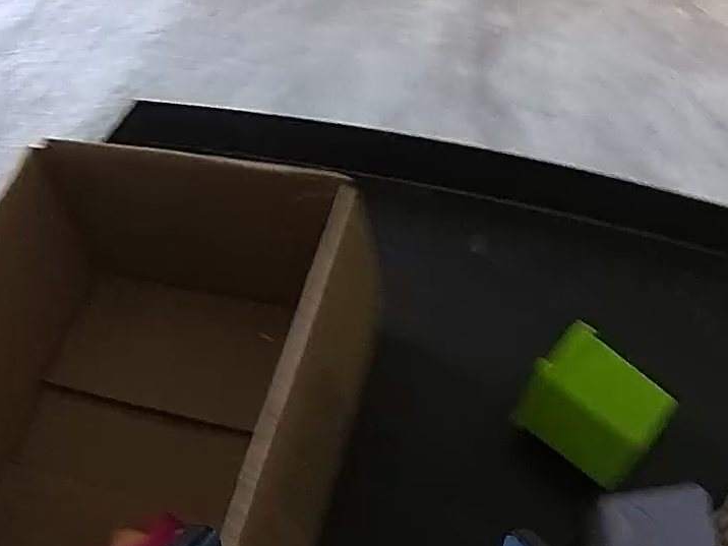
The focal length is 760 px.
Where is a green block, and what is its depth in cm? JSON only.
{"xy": [596, 418], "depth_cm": 27.2}
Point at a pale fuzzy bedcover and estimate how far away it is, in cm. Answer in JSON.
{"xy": [439, 15], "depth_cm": 50.7}
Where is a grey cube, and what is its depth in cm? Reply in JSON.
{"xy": [659, 534], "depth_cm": 25.1}
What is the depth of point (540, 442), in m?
0.315
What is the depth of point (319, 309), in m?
0.254
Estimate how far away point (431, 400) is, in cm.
33.1
